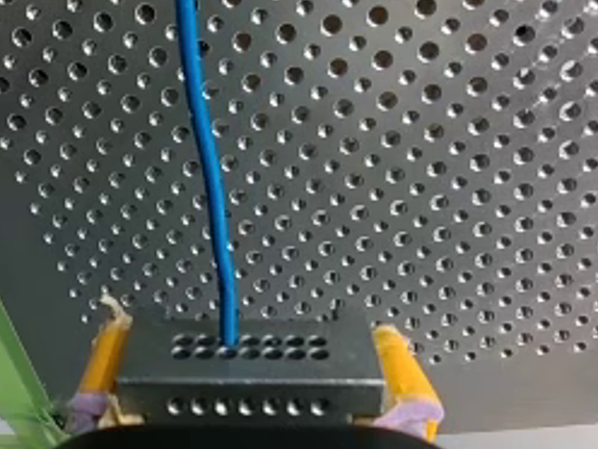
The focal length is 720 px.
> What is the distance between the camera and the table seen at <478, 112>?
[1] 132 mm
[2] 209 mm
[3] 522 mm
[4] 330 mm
[4]
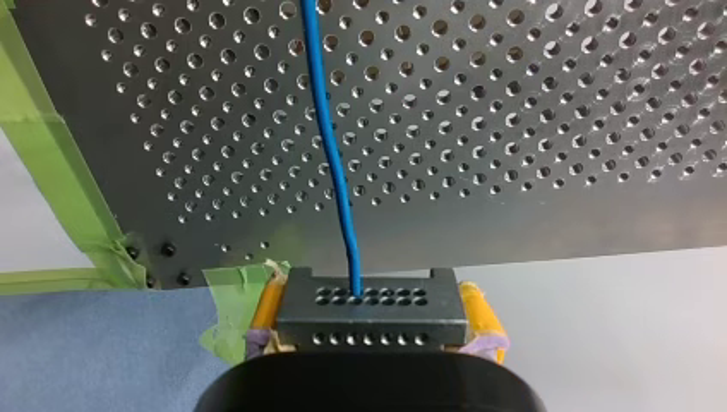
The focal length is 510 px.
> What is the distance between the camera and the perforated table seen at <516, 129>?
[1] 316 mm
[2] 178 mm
[1]
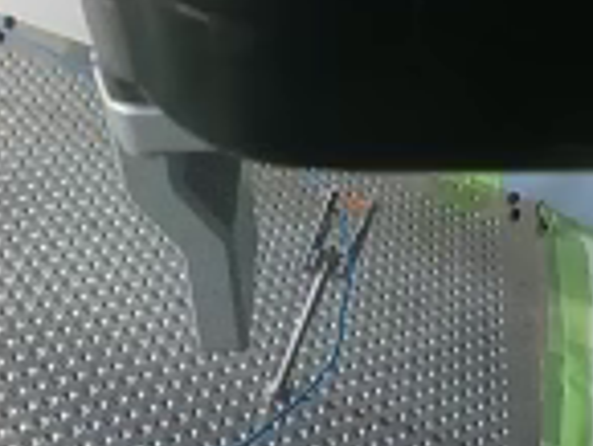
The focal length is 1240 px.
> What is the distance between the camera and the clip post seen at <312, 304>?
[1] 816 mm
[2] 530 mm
[1]
